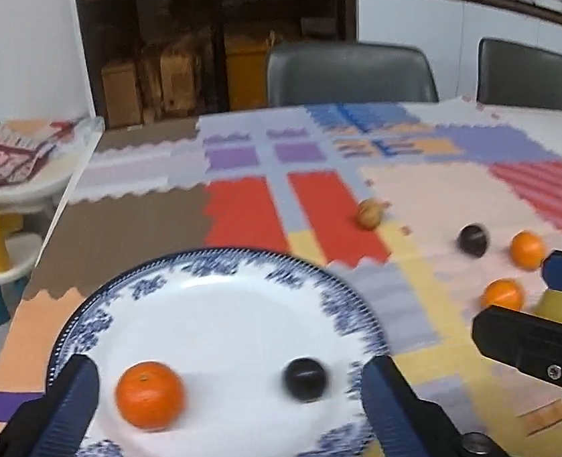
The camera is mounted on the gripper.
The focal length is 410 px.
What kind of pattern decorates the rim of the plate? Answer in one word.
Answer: Floral
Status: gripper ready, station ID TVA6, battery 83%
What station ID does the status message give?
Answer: The station ID is TVA6.
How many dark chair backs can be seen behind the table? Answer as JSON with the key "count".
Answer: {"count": 2}
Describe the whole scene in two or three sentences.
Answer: A plate holding some round fruit sits on a table with a colourful covering, and more small round fruit lies to the right. Black gripper parts show at the lower edges of the view. Dark chairs and a cabinet with brown box-like items are in the background.
What's the depth to point 389,257?
Answer: Approximately 349 mm.
